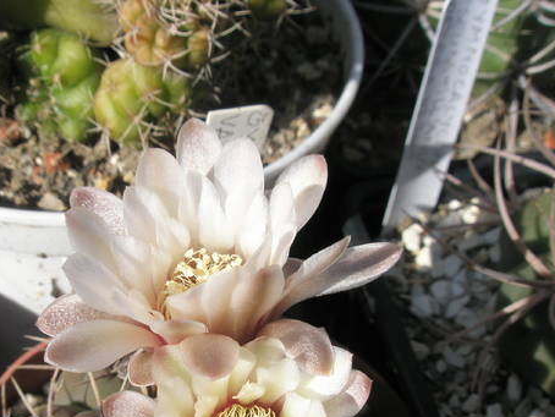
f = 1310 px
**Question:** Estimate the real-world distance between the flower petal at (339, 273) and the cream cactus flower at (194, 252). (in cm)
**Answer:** 2.2 centimetres.

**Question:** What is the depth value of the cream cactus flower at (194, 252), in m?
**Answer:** 0.199 metres.

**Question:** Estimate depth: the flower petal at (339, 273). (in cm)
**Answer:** 19.5 centimetres.

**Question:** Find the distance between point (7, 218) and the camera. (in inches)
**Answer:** 10.1 inches.

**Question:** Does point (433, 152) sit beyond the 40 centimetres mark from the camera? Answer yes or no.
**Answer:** No.

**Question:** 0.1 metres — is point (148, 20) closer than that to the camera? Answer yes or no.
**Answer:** No.

